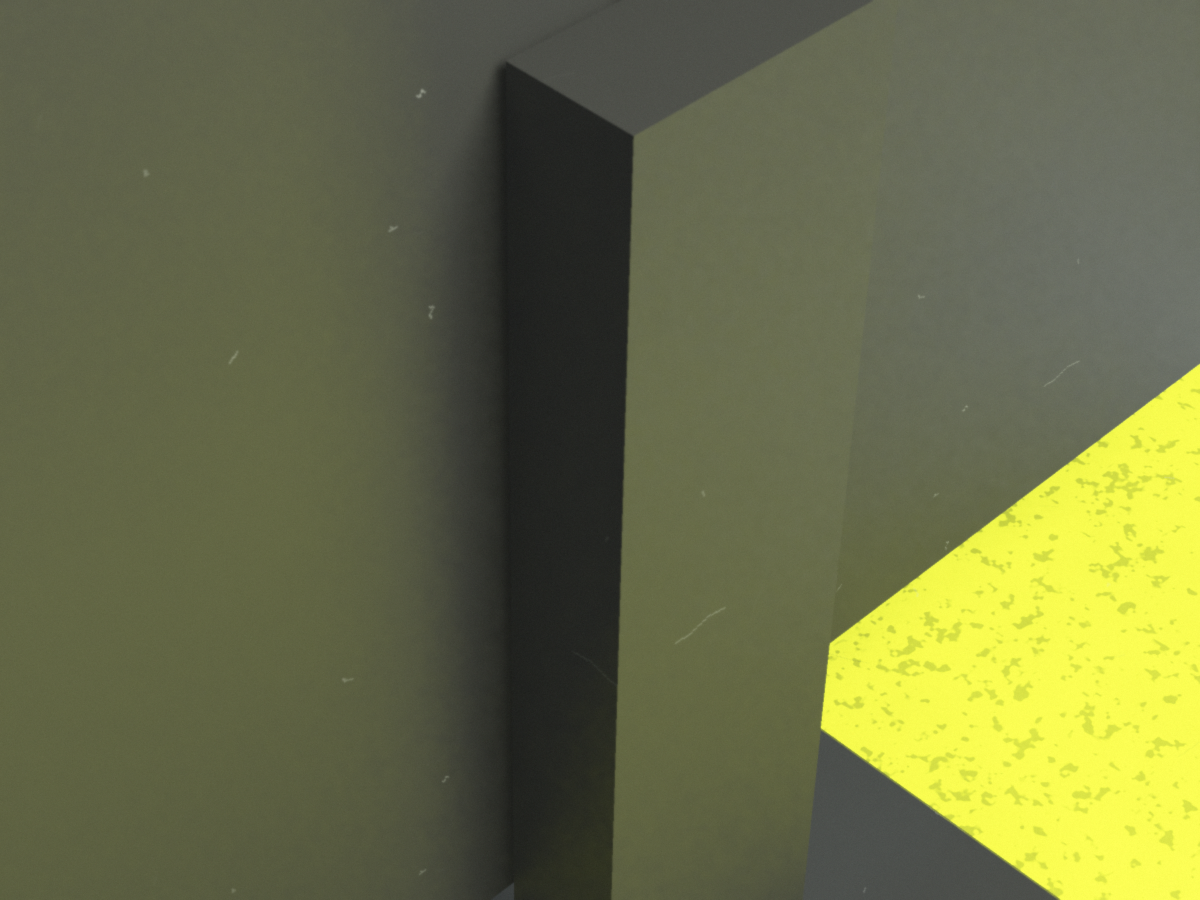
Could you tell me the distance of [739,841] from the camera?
0.48 metres

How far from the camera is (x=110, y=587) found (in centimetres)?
36.1

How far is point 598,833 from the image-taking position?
1.480 feet

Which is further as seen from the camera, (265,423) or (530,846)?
(530,846)

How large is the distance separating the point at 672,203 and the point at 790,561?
0.10 m

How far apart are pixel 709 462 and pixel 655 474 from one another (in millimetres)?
13

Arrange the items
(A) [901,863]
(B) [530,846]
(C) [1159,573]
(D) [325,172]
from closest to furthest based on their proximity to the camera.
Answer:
(D) [325,172] → (B) [530,846] → (A) [901,863] → (C) [1159,573]

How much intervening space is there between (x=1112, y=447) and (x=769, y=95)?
0.38 metres

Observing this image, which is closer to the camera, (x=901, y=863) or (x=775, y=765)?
(x=775, y=765)

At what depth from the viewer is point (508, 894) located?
0.60 m

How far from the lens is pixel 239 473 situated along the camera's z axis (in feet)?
1.21

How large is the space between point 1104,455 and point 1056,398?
6.97 inches

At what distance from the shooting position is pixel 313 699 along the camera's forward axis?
0.41 meters

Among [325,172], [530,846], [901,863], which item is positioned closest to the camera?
[325,172]

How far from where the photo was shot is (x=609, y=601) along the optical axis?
0.41 metres

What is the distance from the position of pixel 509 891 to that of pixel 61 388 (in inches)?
11.32

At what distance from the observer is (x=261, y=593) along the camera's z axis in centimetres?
38.7

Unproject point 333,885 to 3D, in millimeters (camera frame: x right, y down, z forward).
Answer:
(-45, 73, 442)

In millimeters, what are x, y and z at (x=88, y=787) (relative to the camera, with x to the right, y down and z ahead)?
(-74, 49, 380)

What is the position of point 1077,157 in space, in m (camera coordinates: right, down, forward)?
(0.092, -0.057, 0.507)

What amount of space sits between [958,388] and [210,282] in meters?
0.21

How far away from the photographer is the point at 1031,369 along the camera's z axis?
539 millimetres
